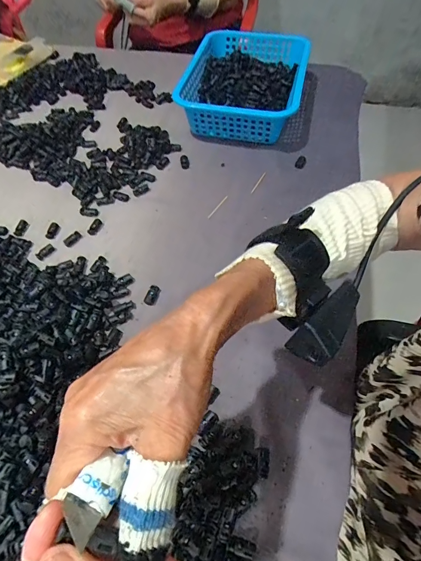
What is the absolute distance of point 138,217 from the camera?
54.9cm

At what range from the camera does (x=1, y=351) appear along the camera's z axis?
383 millimetres

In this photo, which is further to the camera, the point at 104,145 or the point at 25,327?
the point at 104,145

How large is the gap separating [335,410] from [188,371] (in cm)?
26.8

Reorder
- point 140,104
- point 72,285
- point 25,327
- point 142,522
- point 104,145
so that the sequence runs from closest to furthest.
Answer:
1. point 142,522
2. point 25,327
3. point 72,285
4. point 104,145
5. point 140,104

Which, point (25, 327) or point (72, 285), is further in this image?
point (72, 285)

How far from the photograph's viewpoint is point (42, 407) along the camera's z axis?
0.365 meters

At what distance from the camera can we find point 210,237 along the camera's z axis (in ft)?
1.707

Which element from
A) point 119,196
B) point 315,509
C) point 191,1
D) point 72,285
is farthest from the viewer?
point 191,1

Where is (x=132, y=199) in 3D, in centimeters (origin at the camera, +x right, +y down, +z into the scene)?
(-13.0, -13.5, 57.2)

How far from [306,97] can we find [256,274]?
657 millimetres

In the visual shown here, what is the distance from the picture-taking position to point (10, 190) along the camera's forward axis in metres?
0.594

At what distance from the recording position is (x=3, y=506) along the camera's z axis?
1.000 feet

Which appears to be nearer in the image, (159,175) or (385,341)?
(385,341)

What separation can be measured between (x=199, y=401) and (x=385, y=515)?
0.763 ft

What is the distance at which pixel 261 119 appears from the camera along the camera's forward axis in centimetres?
59.0

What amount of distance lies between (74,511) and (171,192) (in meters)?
0.504

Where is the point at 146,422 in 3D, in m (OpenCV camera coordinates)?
(-0.030, 0.066, 0.159)

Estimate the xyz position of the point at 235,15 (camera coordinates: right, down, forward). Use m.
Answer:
(0.072, -0.773, 0.997)

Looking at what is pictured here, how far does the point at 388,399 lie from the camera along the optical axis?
13.57 inches

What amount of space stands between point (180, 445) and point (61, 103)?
0.805 meters

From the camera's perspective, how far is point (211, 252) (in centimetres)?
49.6
